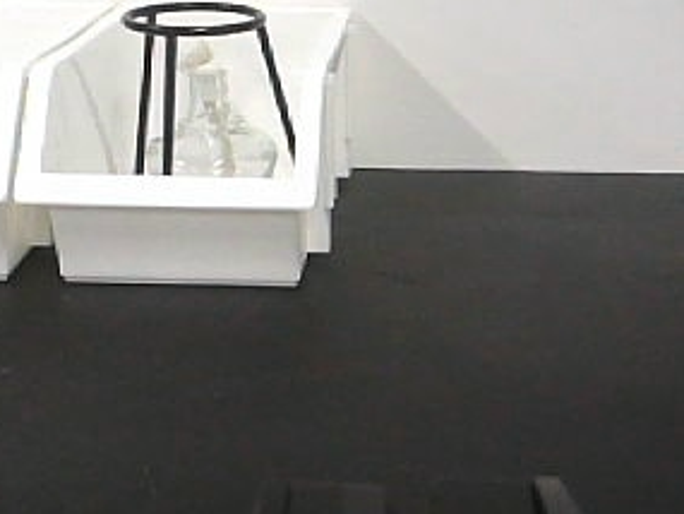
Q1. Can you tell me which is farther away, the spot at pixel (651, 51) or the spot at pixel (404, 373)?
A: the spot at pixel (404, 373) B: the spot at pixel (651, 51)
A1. B

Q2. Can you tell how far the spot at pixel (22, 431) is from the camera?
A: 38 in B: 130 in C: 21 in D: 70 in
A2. C

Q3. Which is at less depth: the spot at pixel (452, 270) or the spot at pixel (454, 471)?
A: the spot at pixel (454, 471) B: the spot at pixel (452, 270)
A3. A

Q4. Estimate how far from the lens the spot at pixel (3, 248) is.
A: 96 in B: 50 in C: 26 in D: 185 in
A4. C

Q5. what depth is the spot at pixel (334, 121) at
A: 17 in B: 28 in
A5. B

